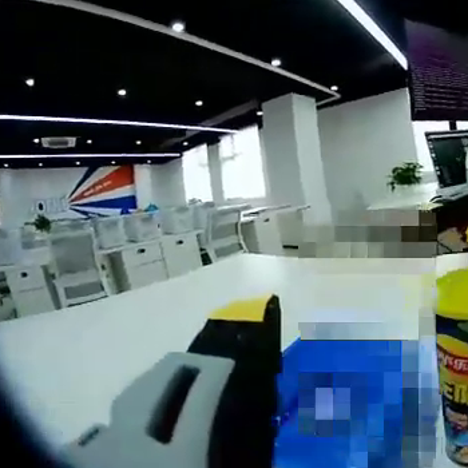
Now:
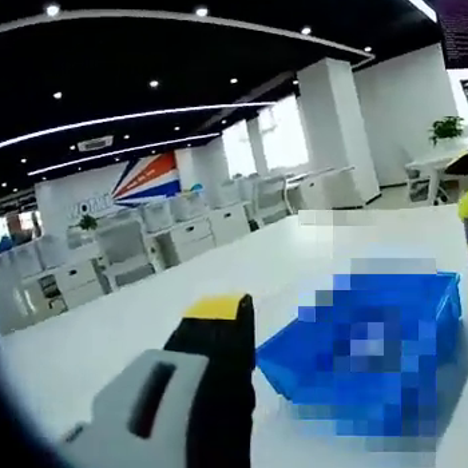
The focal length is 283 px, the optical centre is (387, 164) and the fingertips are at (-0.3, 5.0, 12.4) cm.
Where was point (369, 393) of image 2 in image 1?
[336, 457]
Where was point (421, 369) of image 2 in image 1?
[387, 441]
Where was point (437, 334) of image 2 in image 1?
[402, 406]
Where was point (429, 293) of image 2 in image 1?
[394, 360]
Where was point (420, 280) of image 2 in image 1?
[385, 345]
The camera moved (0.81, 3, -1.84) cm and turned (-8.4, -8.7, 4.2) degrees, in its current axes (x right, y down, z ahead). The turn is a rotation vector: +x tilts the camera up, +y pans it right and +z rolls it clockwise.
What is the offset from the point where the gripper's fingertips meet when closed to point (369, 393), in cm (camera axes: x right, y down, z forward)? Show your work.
Match in image 1: (336, 457)
Lens distortion: too large to triangulate
Depth by eye: about 18.0 cm
Right of the camera: about -1.5 cm
Down from the camera: about 19.4 cm
From the fingertips = (right, down, depth) - fingertips = (-1.5, 19.4, 18.0) - (-0.3, 5.0, 12.4) = (-1.2, 14.4, 5.6) cm
Between the fingers? no
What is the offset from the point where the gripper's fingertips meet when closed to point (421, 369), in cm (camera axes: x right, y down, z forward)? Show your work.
Match in image 1: (387, 441)
Lens distortion: too large to triangulate
Depth by eye: about 21.4 cm
Right of the camera: about 3.2 cm
Down from the camera: about 19.4 cm
From the fingertips = (right, down, depth) - fingertips = (3.2, 19.4, 21.4) - (-0.3, 5.0, 12.4) = (3.5, 14.4, 9.0) cm
Between the fingers? no
